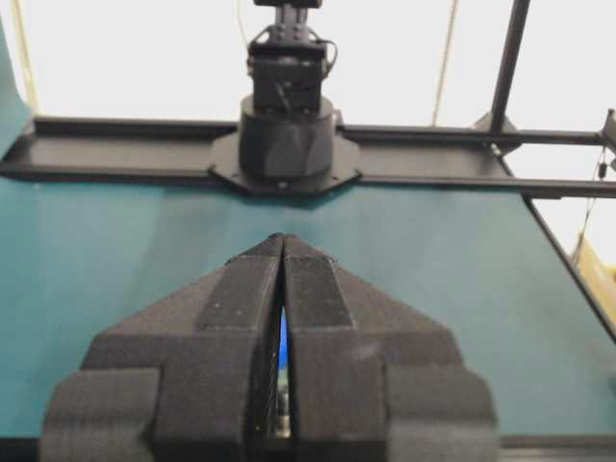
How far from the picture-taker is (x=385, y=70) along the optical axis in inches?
58.67

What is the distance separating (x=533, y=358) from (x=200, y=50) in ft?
3.698

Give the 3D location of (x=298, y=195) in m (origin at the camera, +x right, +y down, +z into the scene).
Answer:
(0.002, -0.039, 0.756)

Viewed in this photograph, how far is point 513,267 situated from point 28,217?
21.86 inches

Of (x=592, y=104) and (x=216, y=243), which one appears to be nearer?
(x=216, y=243)

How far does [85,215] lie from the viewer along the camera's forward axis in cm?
72.8

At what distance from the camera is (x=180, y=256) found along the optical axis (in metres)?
0.652

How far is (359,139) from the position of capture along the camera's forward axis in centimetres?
95.1

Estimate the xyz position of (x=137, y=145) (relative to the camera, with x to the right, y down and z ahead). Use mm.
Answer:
(-236, -120, 904)

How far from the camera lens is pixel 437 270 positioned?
2.086 feet

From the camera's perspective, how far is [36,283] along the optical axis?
605 mm

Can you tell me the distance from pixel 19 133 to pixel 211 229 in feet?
1.306

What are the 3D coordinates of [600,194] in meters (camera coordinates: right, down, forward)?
(0.401, -0.043, 0.807)

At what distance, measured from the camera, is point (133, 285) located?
60.5cm

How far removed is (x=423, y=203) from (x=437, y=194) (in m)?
0.034

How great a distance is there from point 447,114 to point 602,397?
1157 mm

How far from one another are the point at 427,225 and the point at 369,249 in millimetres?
92

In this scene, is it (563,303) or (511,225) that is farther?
(511,225)

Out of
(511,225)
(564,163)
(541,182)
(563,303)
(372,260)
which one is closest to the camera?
(563,303)

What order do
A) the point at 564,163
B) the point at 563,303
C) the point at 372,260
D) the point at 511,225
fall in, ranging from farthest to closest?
the point at 564,163 → the point at 511,225 → the point at 372,260 → the point at 563,303

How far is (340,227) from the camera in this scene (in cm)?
71.0

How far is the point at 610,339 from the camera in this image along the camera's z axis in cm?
54.5

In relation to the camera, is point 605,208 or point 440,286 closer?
point 440,286
